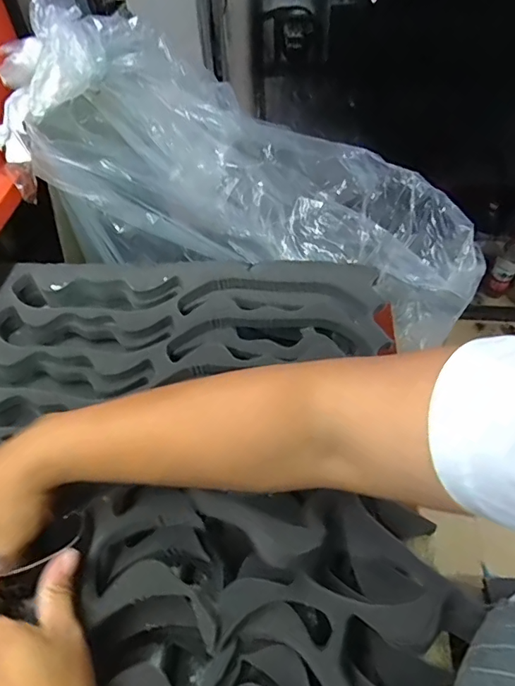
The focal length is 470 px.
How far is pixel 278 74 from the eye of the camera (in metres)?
1.559

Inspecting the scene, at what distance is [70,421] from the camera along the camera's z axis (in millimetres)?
331

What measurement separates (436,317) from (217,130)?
415mm

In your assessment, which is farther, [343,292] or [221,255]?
[221,255]

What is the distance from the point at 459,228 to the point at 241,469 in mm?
553

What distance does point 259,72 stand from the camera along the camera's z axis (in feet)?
4.958

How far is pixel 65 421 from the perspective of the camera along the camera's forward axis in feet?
1.086

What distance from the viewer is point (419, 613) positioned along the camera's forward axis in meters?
0.314

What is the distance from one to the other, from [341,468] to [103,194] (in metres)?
0.440

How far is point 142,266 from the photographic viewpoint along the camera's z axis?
0.597 meters

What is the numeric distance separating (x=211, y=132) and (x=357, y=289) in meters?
0.309

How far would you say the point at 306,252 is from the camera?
656 millimetres

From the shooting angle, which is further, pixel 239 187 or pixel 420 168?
pixel 420 168

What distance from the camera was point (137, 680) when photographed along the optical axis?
32.1cm

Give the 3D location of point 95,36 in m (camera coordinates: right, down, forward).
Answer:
(-0.190, -0.361, 0.546)

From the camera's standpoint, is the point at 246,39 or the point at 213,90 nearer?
the point at 213,90

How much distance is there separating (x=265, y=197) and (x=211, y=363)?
0.287 meters

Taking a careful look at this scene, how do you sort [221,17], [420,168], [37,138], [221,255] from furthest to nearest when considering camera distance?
1. [420,168]
2. [221,17]
3. [221,255]
4. [37,138]

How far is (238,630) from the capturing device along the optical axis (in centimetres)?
35.5

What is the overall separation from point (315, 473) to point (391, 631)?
118 mm

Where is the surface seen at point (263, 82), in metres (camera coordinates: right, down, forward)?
(0.020, -0.862, 1.541)

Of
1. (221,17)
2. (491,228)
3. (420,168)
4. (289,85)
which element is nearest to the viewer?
(221,17)

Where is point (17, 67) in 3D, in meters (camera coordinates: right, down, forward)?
(-0.288, -0.332, 0.559)
